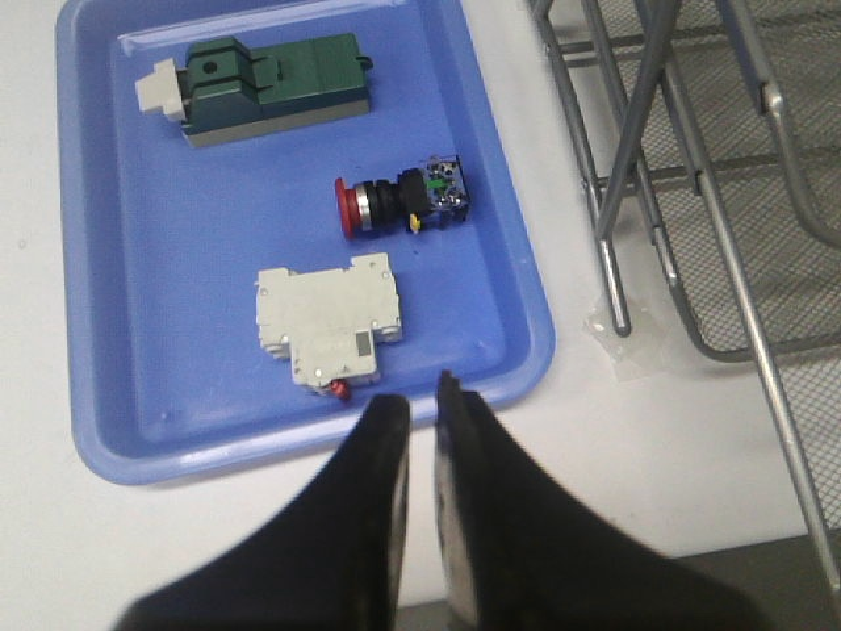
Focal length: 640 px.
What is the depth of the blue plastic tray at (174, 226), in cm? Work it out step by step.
Physical span ~ 26.3 cm
Opposite edges: (65, 243), (522, 221)
Span in the image = sqrt((522 - 65)**2 + (243 - 221)**2) = 458 px
Depth = focal length * physical span / span in the image = 640 * 26.3 / 458 = 36.8 cm
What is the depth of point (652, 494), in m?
0.352
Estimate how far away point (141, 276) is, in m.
0.394
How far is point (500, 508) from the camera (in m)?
0.074
